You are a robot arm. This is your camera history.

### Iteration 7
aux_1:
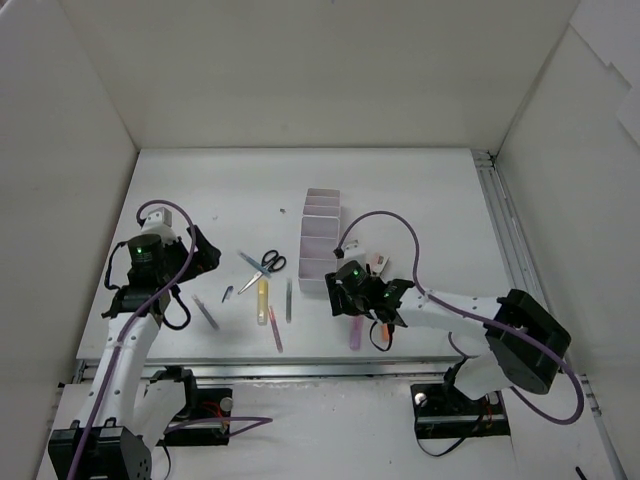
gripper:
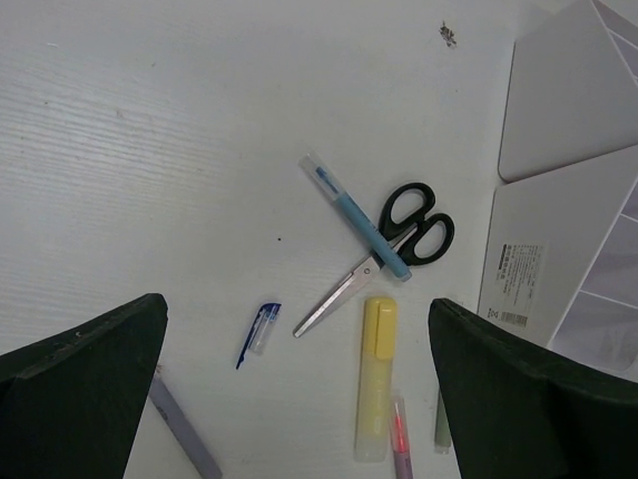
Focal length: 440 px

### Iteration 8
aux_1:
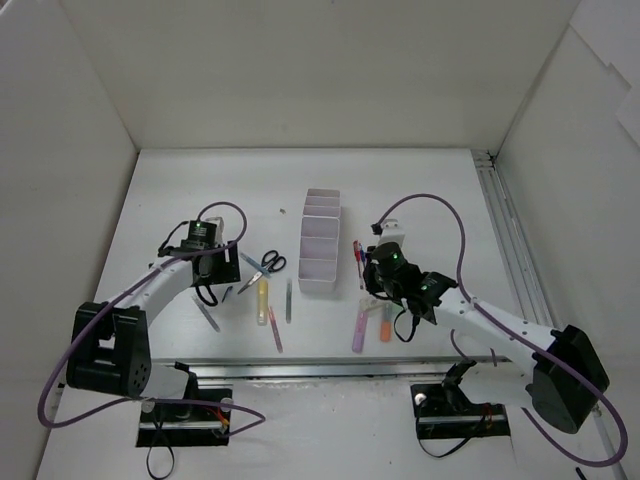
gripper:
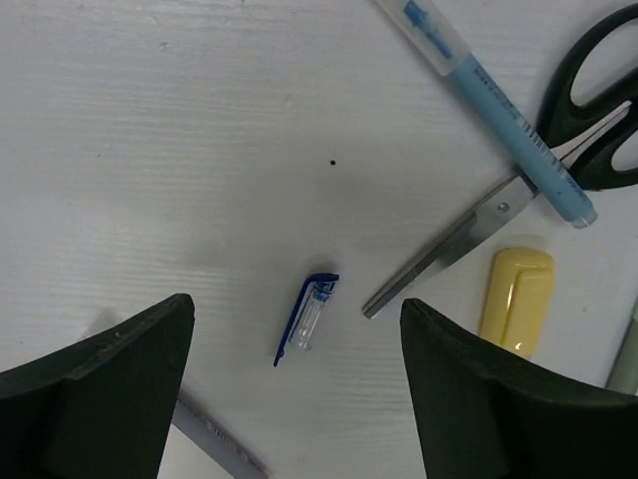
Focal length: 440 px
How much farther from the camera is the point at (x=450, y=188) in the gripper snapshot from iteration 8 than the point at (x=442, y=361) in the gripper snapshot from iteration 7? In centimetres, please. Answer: 4.1 cm.
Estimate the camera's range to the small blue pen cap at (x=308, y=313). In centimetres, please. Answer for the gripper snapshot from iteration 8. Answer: 18.5 cm.
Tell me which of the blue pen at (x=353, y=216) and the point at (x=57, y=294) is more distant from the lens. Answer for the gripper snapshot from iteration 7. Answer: The blue pen at (x=353, y=216).
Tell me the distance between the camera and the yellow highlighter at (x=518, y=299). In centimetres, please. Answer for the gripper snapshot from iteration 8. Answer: 17.9 cm.
